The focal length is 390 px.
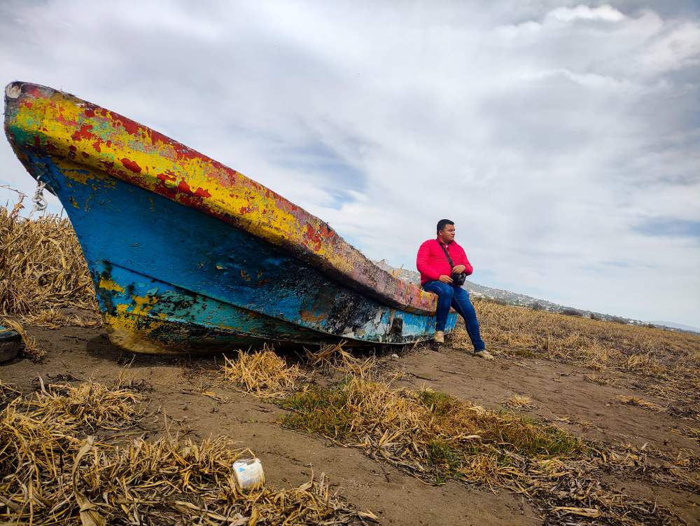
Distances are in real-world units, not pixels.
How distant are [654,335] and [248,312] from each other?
52.2 feet

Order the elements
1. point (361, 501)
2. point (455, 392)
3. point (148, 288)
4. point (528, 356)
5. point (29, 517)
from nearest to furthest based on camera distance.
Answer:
point (29, 517), point (361, 501), point (148, 288), point (455, 392), point (528, 356)

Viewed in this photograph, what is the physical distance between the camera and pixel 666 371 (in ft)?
19.4

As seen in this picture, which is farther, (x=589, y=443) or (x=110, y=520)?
(x=589, y=443)

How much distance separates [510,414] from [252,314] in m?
1.93

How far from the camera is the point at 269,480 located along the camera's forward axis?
4.94ft

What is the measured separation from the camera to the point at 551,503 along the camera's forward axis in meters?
1.74

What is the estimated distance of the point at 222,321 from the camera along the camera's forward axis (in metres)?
2.70

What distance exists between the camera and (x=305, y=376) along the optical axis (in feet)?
9.71

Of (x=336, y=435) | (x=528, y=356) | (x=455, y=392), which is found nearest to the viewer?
(x=336, y=435)

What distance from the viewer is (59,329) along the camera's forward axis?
3.37 m

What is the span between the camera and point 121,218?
226 centimetres

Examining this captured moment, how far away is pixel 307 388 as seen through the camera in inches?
104

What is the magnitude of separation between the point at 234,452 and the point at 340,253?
162 centimetres

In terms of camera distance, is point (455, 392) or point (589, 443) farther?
point (455, 392)

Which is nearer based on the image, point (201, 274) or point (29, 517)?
point (29, 517)

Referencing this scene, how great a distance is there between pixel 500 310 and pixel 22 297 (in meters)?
11.4

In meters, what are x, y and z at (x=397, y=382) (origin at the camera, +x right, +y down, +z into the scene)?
(0.39, 0.98, 3.17)

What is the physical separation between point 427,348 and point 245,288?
10.4 ft

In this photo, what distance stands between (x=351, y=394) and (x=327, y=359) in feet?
3.13

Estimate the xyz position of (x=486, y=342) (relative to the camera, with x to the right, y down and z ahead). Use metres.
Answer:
(2.39, 1.38, 6.75)

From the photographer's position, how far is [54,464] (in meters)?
1.35

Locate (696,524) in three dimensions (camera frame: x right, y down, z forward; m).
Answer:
(1.54, 1.16, 1.72)
